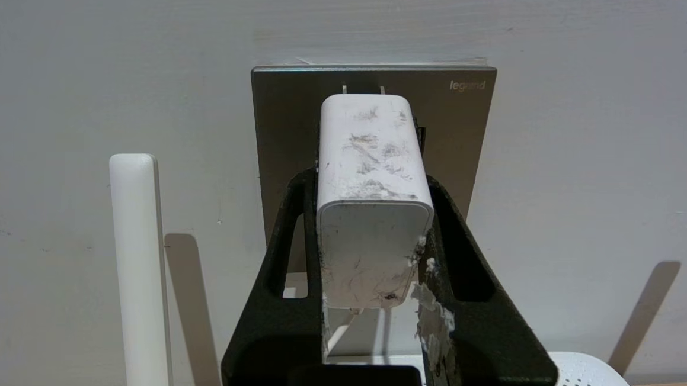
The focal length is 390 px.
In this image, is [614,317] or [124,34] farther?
[614,317]

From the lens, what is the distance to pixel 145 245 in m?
0.12

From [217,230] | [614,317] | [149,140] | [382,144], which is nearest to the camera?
[382,144]

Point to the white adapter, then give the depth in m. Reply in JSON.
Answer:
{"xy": [370, 189], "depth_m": 0.099}

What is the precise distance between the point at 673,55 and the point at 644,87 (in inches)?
0.52

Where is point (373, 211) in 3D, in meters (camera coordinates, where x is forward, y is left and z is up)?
(0.099, -0.008, -0.005)

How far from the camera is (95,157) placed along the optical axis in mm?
144

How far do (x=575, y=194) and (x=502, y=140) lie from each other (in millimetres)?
47

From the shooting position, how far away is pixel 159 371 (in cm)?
12.2

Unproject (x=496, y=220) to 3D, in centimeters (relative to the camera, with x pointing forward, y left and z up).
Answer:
(17.3, -6.8, -1.2)

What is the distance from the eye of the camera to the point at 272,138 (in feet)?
0.45

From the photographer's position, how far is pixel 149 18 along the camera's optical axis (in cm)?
12.4

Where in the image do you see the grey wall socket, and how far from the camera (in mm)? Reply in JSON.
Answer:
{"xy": [466, 135], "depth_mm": 143}

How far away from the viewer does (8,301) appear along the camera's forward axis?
17.1 centimetres

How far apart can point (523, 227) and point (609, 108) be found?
58 millimetres

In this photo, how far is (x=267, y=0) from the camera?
12.5 centimetres

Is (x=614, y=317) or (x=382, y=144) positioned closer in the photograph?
(x=382, y=144)

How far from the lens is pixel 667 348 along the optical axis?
227 millimetres

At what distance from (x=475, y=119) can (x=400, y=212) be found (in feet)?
0.20
